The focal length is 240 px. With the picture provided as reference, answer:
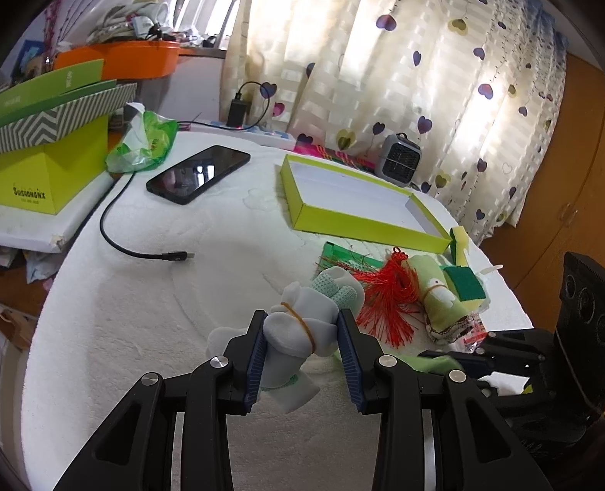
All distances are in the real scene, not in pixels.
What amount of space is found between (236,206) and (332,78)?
47.0 centimetres

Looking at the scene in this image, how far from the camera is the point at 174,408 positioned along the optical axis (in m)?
0.058

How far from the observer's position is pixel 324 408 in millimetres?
132

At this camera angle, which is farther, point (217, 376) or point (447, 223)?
point (447, 223)

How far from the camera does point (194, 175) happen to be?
0.277m

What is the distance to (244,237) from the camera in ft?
0.775

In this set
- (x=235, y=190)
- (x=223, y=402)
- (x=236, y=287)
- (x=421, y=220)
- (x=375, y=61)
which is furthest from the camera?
(x=375, y=61)

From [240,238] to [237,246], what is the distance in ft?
0.042

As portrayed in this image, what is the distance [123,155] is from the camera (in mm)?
233

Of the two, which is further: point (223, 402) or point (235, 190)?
point (235, 190)

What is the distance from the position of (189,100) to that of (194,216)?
47.0 cm

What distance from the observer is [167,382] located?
0.211 feet

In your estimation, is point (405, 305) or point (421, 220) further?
point (421, 220)

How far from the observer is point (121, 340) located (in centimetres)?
11.7

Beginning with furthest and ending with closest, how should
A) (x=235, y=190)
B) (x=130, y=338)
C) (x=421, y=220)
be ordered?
1. (x=421, y=220)
2. (x=235, y=190)
3. (x=130, y=338)

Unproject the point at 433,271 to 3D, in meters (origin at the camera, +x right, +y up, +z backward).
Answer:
(0.146, -0.028, -0.236)

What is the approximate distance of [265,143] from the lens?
0.513m

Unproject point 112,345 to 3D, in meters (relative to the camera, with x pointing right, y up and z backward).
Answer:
(-0.128, -0.065, -0.111)

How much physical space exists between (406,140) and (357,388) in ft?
2.101

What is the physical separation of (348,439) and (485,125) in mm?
1011

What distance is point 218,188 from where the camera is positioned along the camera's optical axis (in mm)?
289

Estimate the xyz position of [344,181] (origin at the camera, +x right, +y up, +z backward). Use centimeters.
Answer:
(7.4, 11.3, -40.3)

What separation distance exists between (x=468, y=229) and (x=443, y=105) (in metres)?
0.624
